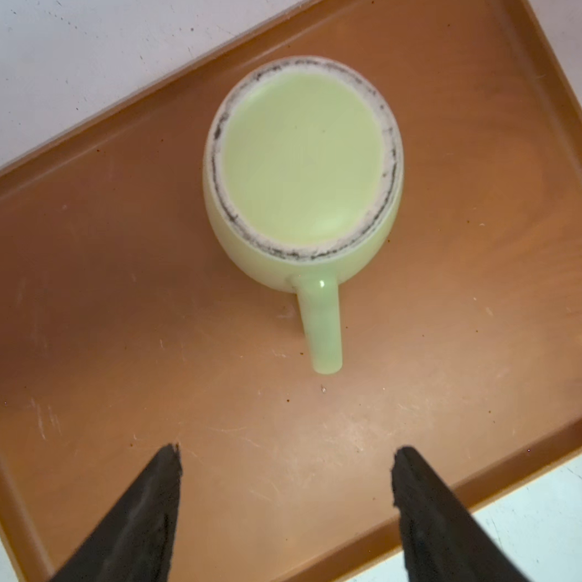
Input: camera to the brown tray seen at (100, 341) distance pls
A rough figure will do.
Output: 0.21 m
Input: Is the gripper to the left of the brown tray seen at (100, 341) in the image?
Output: No
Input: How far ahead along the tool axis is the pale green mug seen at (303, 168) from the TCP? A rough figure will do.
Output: 0.05 m
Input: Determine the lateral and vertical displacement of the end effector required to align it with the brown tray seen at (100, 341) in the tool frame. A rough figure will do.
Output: 0.11 m left, 0.05 m down
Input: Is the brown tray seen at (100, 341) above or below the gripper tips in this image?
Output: Above
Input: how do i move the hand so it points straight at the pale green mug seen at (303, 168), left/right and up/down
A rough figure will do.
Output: 0.01 m right, 0.06 m up
